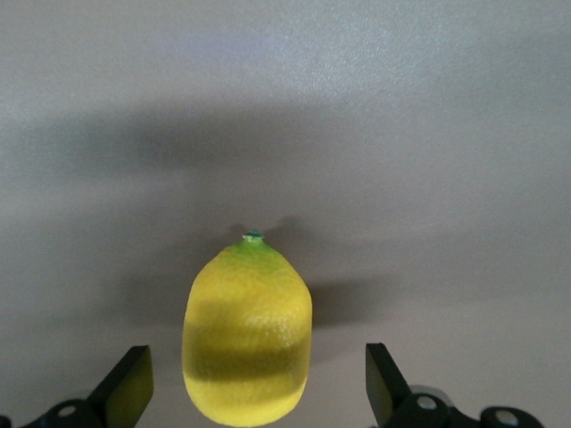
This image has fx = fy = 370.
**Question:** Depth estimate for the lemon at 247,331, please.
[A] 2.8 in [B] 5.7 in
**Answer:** B

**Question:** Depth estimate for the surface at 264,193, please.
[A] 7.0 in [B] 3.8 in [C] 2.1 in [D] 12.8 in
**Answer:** A

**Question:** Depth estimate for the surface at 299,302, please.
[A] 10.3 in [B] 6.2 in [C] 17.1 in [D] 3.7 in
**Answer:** B

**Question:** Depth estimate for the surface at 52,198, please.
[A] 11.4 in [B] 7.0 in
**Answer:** B

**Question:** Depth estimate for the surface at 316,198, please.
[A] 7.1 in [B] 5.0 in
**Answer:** A

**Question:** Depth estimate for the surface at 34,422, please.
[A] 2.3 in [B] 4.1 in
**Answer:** B

